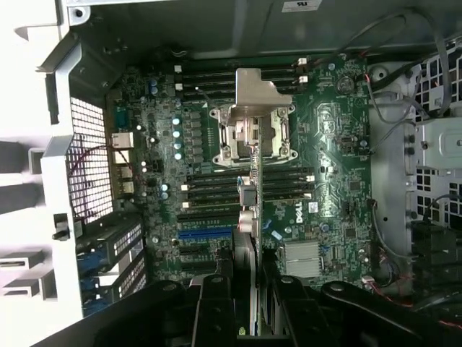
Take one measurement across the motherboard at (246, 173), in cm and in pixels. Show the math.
True size ~ 30.4 cm
Edge pixels: (117, 179), (370, 168)
Size in the image = sqrt((370 - 117)**2 + (179 - 168)**2) = 253 px
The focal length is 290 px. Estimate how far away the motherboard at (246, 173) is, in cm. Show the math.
Distance from the camera = focal length * true size / size in the image = 290 * 30.4 / 253 = 34.8 cm
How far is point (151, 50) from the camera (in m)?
0.30
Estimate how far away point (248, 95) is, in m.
0.12
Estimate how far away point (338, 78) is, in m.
0.34
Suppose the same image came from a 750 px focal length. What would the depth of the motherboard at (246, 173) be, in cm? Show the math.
Distance from the camera = focal length * true size / size in the image = 750 * 30.4 / 253 = 90.1 cm
